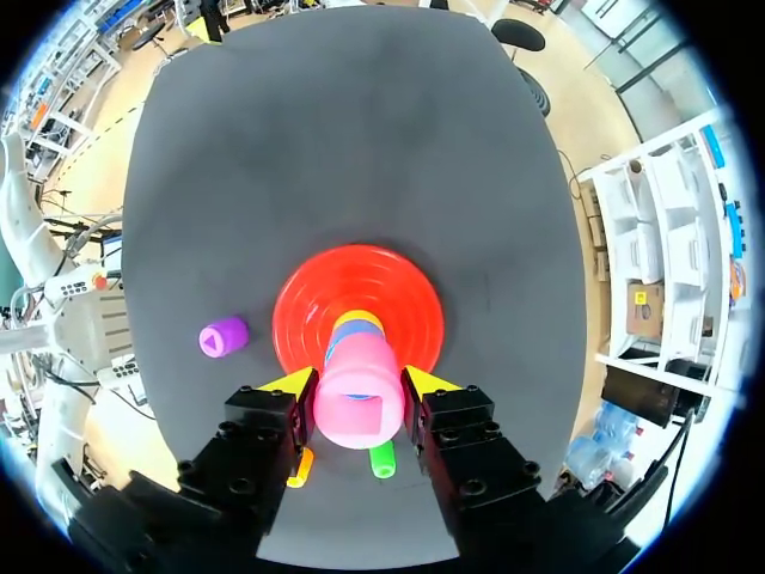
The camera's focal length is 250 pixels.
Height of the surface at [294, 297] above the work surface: 22 mm
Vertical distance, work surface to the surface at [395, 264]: 20 mm
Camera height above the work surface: 253 mm
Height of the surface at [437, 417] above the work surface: 178 mm
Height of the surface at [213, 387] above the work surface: 0 mm
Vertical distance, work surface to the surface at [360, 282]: 21 mm
